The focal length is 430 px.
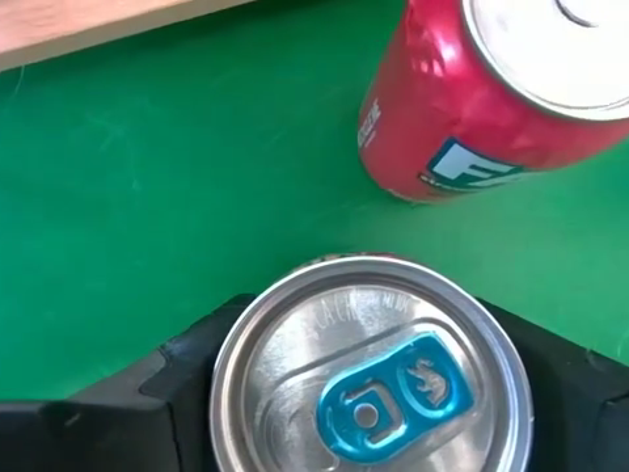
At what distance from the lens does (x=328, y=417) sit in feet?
0.213

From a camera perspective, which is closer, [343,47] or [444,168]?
[444,168]

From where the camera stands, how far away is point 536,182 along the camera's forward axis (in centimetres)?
20.6

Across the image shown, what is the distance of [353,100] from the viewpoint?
7.98 inches

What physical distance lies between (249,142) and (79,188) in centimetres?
8.2

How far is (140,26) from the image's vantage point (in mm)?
167

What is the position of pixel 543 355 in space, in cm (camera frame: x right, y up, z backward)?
(3.9, -2.1, -7.2)

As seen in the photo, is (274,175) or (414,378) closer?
(414,378)

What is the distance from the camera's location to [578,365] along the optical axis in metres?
0.068

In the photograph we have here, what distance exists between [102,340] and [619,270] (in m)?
0.253

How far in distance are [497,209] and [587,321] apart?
7.3cm

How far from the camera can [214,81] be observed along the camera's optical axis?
0.200 m

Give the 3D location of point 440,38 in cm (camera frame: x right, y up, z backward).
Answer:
(2.7, 4.2, -9.0)

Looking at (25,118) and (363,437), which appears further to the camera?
(25,118)

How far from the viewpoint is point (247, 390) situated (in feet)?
0.228

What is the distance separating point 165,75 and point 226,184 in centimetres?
5.8

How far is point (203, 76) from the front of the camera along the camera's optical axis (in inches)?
7.88

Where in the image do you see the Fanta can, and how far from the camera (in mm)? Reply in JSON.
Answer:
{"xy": [513, 91], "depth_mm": 82}
